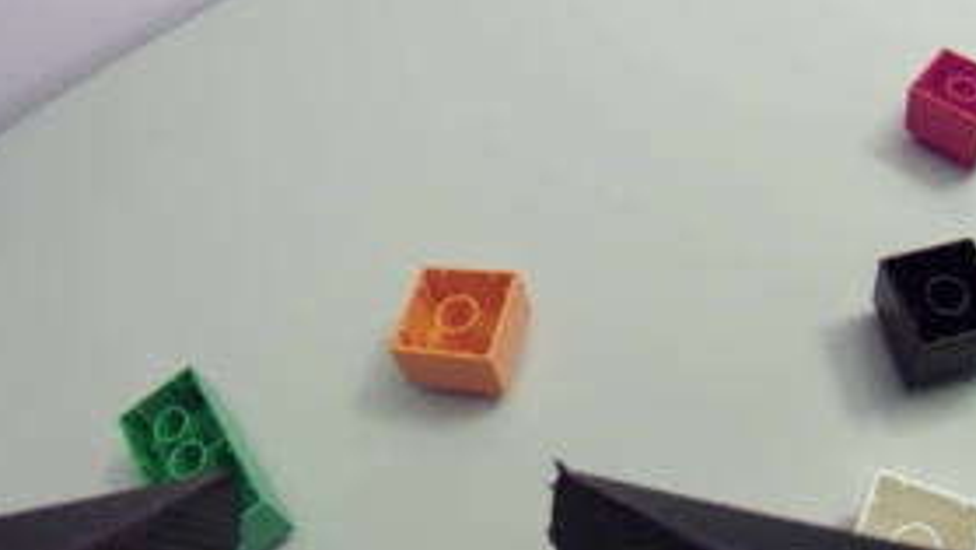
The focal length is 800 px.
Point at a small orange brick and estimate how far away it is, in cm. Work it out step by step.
Position in the image: (456, 327)
Opposite edges: (454, 393), (462, 270)
Apparent size = sqrt((462 - 454)^2 + (393 - 270)^2) = 123 px
Real size ≈ 3.7 cm
Depth = focal length * real size / apparent size = 800 * 3.7 / 123 = 24.1 cm
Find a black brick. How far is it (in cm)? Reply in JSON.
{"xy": [942, 310], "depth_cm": 17.2}
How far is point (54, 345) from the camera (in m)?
0.323
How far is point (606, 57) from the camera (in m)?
0.316
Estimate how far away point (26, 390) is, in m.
0.310
